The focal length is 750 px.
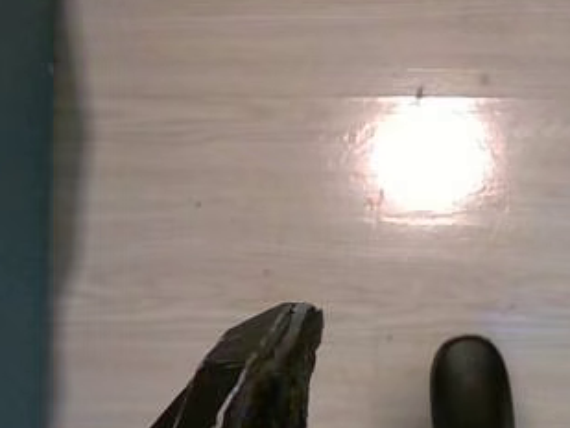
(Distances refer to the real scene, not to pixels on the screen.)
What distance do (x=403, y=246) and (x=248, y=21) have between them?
248mm

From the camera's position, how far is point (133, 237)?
692 mm

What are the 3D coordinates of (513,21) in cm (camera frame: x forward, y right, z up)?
(64.1, 20.2, 17.0)

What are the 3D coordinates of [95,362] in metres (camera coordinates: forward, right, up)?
(0.689, -0.165, -0.131)

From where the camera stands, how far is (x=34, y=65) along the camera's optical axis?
0.659 metres

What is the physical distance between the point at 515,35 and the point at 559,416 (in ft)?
1.093

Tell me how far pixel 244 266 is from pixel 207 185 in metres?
0.080

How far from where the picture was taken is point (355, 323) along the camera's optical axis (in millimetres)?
652

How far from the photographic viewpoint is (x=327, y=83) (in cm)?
67.1

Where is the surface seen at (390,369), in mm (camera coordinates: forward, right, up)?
(653, 93, -137)

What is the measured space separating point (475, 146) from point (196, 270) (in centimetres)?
26.9

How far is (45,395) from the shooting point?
697 mm

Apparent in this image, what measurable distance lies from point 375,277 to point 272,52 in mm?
223

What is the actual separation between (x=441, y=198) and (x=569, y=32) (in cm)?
18.5

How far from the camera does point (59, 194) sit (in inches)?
27.80

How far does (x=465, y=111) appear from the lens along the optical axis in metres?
0.645

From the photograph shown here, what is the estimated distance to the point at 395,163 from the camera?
655 mm

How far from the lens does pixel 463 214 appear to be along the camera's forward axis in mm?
639
